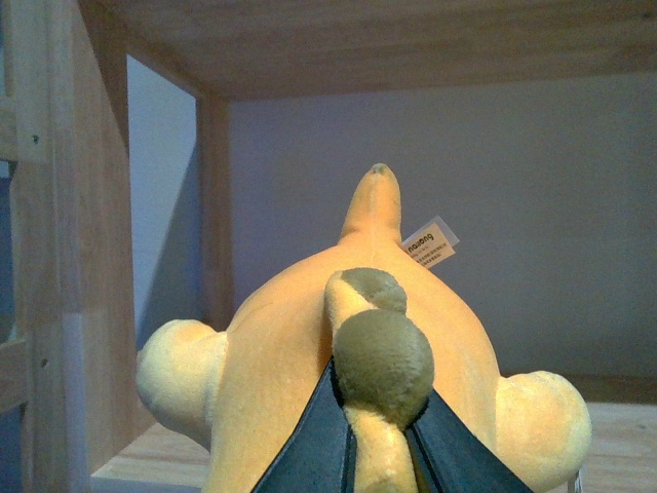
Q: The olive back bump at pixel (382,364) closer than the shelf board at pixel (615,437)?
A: yes
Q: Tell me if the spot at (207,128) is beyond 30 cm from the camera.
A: yes
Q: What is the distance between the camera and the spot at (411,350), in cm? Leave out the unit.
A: 7.4
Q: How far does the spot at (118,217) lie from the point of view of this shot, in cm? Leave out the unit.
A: 35.1
